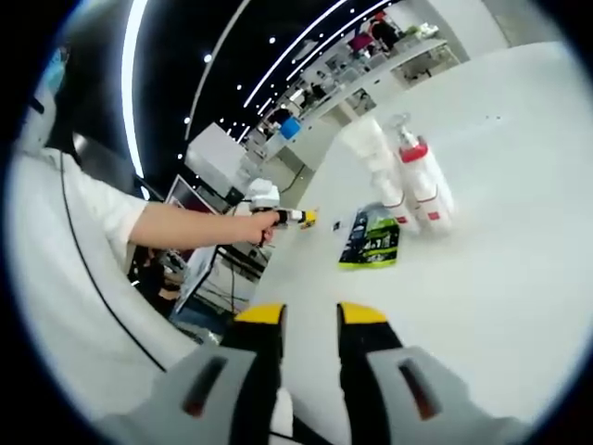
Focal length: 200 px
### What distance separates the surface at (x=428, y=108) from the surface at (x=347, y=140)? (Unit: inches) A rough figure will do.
19

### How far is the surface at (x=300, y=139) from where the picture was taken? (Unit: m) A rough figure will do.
2.81

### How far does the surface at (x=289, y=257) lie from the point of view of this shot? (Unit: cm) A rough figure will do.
54

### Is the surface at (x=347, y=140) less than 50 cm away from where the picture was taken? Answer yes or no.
Yes

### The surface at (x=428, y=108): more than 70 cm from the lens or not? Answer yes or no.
No

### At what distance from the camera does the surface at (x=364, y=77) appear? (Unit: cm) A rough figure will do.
226

